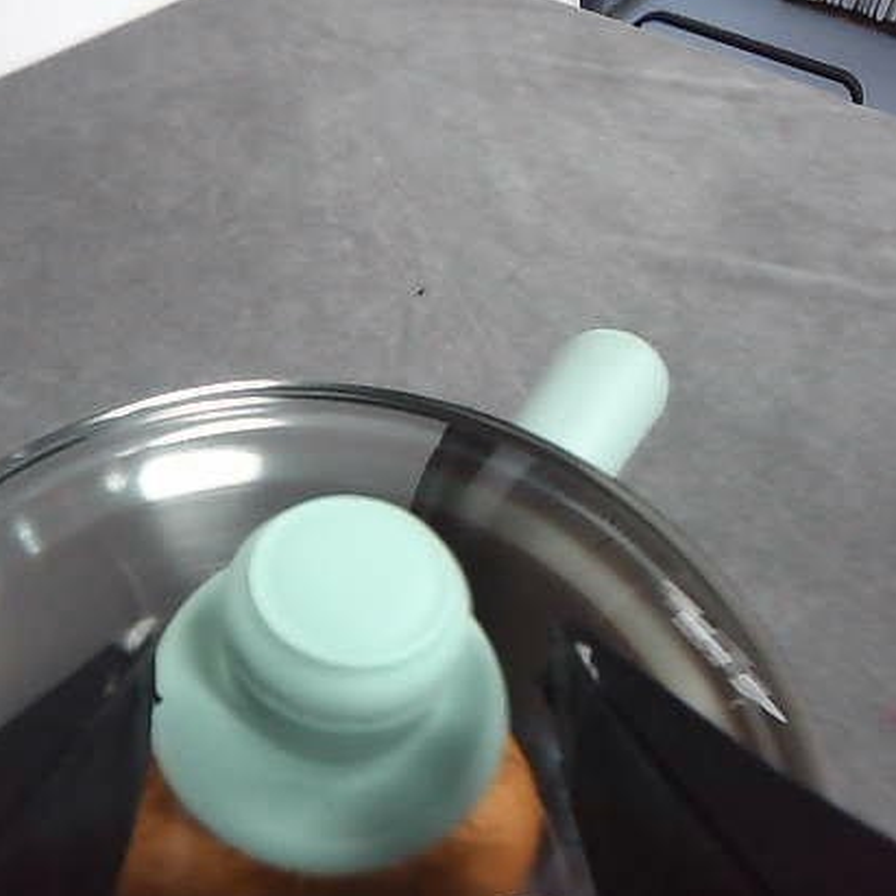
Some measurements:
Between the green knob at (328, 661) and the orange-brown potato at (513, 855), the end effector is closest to the green knob.
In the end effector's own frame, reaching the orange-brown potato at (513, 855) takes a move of 0.9 inches to the right, 1.5 inches down and 0.3 inches forward.
